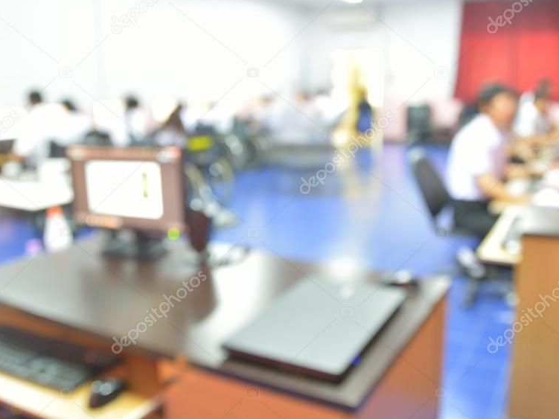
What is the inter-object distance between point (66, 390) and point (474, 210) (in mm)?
2898

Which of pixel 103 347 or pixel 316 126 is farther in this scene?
pixel 316 126

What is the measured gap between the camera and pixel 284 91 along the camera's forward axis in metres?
10.8

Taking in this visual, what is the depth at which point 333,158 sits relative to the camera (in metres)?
8.06

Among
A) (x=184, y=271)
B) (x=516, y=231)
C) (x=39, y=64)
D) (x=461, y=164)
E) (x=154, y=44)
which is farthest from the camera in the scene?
(x=154, y=44)

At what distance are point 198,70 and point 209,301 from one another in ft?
23.7

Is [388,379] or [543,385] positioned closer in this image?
[388,379]

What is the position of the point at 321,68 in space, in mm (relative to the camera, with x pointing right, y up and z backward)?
(1027, 3406, -11781)

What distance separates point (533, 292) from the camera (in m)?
2.15

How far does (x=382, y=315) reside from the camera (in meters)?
1.33

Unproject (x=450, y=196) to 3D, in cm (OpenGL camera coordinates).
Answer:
(124, 10, -352)

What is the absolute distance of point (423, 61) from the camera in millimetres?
10647

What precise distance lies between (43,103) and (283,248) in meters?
3.14

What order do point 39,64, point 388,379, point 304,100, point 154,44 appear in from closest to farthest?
point 388,379 < point 39,64 < point 154,44 < point 304,100

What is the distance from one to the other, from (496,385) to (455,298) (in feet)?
3.35

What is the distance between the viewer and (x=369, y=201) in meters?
6.40

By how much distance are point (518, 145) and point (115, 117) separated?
4880 millimetres

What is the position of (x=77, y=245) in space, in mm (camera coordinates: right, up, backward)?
(-863, -155, -2188)

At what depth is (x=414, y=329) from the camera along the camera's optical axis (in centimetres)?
135

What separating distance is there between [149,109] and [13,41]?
206 centimetres

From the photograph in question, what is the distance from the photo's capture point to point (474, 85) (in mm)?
10222

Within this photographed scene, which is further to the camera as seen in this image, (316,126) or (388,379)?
(316,126)

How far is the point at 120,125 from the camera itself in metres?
6.44
